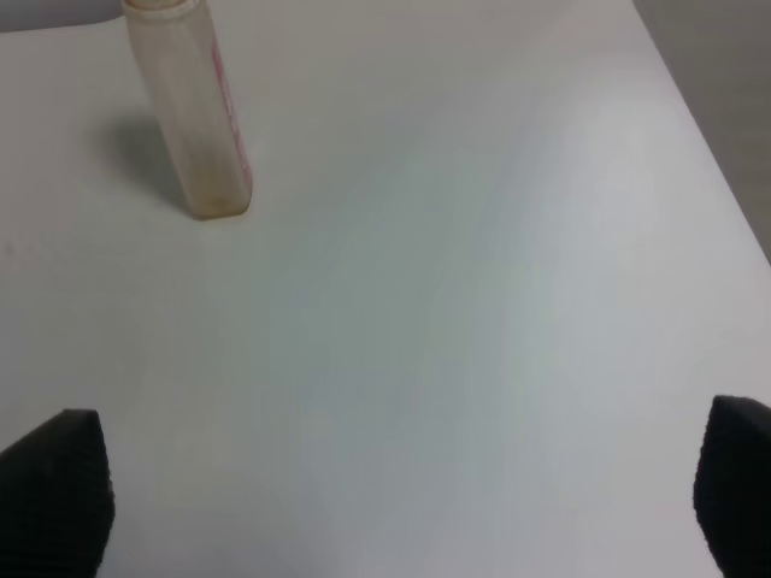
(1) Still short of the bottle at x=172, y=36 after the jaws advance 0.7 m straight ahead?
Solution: no
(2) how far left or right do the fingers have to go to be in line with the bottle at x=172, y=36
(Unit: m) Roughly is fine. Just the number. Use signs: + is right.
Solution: -0.11
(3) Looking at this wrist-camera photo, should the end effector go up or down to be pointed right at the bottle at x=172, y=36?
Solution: up
